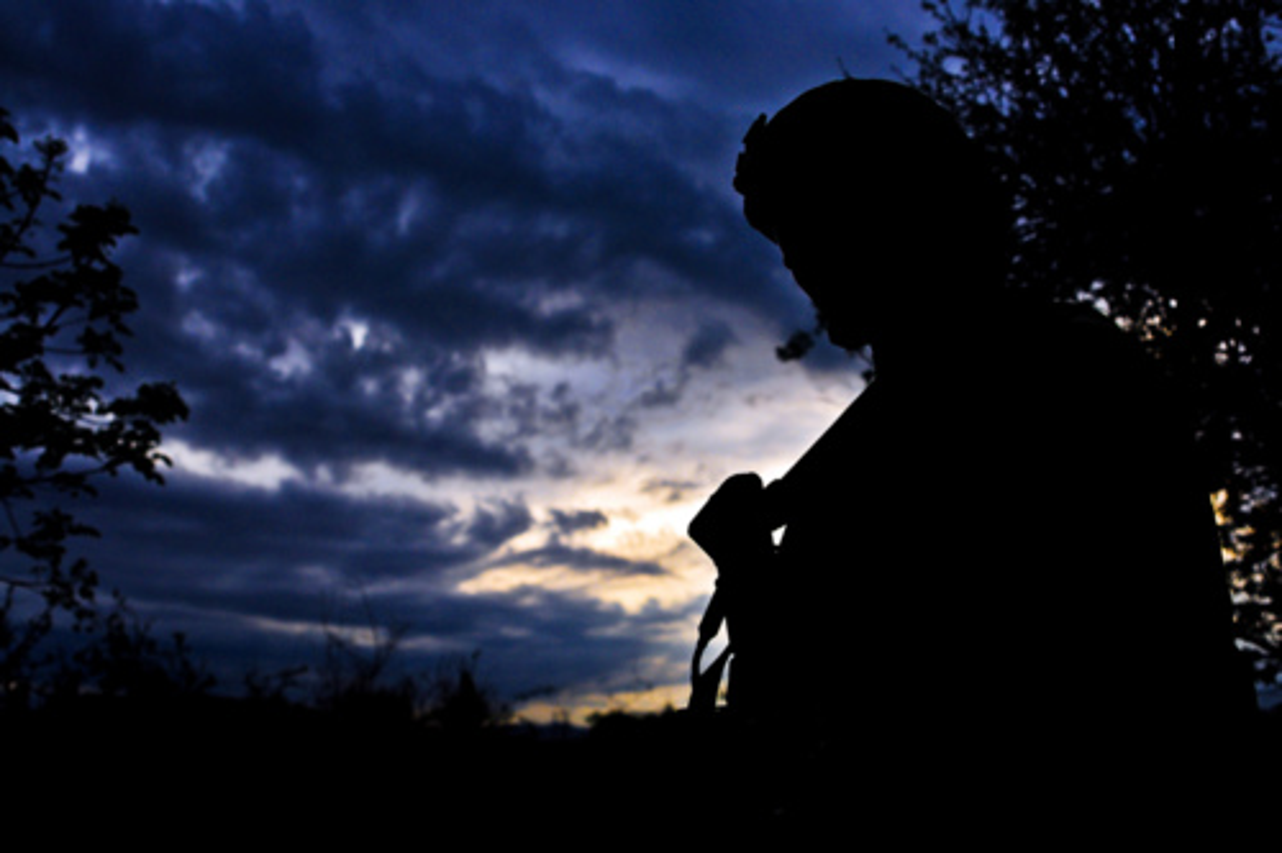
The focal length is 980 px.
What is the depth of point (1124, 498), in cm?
85.1
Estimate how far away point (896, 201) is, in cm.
113.1
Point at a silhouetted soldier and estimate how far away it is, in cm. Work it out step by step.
Location: (962, 485)
Endpoints: (824, 85), (1065, 762)
Apparent span = sqrt((1065 - 824)**2 + (762 - 85)**2) = 719 px
Real span ~ 70.0 cm
Distance from the camera = focal length * real span / apparent span = 980 * 70.0 / 719 = 95.4 cm
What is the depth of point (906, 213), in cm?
112.3
